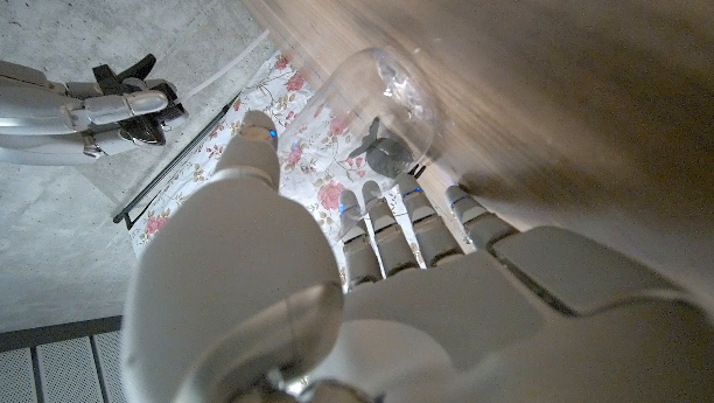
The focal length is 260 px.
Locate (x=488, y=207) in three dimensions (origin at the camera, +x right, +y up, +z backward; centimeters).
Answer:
(8.6, -0.4, -17.1)

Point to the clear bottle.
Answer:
(376, 98)

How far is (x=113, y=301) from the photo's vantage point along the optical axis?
4.281ft

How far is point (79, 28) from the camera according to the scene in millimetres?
610

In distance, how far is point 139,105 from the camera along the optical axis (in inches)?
9.51

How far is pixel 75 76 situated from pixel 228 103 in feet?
1.201

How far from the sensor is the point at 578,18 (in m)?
0.052

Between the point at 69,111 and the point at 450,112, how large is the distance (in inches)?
11.68

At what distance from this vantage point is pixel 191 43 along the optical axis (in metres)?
0.766

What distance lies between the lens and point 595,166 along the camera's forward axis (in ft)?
0.239

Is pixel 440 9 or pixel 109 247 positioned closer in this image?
pixel 440 9

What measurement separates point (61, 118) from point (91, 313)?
5.323 ft

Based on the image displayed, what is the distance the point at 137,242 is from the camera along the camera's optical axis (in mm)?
918

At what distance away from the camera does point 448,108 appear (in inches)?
4.84

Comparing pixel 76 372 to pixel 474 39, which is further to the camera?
pixel 76 372

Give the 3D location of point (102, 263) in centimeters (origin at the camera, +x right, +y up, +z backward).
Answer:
(-111.0, -24.8, -110.4)

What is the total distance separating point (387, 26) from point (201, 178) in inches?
36.11
